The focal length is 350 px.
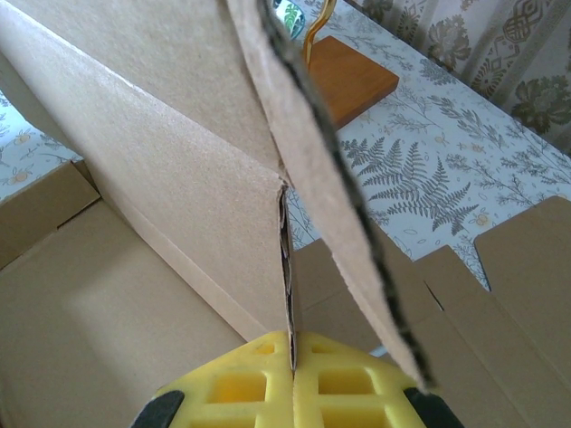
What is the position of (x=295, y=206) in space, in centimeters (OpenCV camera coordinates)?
(1.0, -0.7, 35.2)

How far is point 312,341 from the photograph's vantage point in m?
0.083

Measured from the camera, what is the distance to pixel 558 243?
0.329 metres

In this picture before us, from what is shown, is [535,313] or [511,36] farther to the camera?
[511,36]

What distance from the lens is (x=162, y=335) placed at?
0.928 feet

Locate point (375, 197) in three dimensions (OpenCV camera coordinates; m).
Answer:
(0.092, -0.017, 0.358)

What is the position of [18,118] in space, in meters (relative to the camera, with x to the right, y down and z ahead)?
(-0.316, -0.113, 0.417)

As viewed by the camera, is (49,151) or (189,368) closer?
(189,368)

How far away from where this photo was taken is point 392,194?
360mm

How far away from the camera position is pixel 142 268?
31.3 centimetres

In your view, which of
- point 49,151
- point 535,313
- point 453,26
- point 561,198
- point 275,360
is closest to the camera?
point 275,360

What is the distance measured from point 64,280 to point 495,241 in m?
0.396

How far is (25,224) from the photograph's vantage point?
0.311 m

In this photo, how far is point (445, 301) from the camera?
0.985 ft

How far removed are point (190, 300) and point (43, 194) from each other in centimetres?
16.1

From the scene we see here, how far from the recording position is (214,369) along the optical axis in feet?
0.233

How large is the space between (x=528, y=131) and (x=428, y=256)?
222mm

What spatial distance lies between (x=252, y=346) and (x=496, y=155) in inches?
15.88

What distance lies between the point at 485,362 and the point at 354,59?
1.200ft

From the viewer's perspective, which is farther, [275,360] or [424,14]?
[424,14]

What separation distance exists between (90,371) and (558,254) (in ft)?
1.371

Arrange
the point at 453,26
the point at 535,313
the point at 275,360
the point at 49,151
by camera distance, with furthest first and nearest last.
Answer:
the point at 453,26 → the point at 49,151 → the point at 535,313 → the point at 275,360

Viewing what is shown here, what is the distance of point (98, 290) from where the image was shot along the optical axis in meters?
0.304
